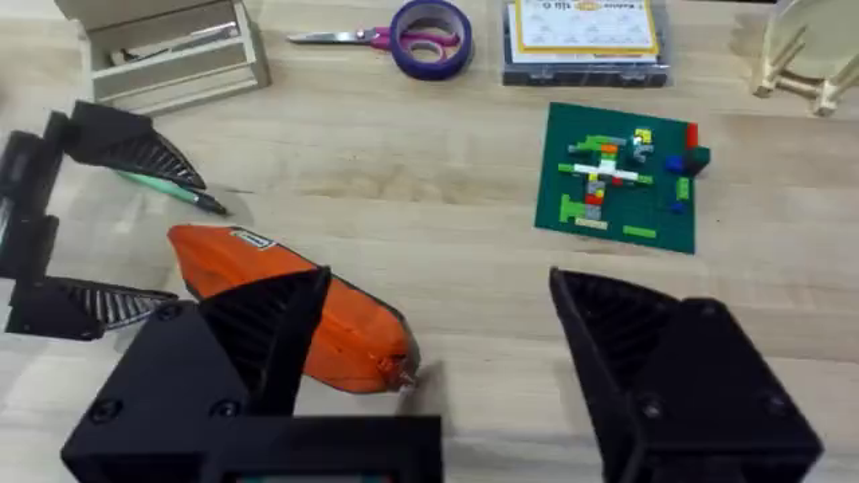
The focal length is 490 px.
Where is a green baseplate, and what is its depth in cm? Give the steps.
Pixel: (636, 205)
Opposite edges: (542, 166), (694, 188)
Apparent size = sqrt((694 - 542)**2 + (188 - 166)**2) = 154 px
Real size ~ 15.5 cm
Depth = focal length * real size / apparent size = 490 * 15.5 / 154 = 49.3 cm
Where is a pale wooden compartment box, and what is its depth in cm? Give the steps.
Pixel: (212, 69)
Opposite edges: (82, 57), (263, 57)
Apparent size = 263 - 82 = 181 px
Real size ~ 20.1 cm
Depth = focal length * real size / apparent size = 490 * 20.1 / 181 = 54.4 cm
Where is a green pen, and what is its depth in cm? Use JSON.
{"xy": [189, 199], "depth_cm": 51.5}
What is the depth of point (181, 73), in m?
0.566
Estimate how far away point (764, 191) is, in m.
0.523
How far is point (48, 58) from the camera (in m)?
0.606
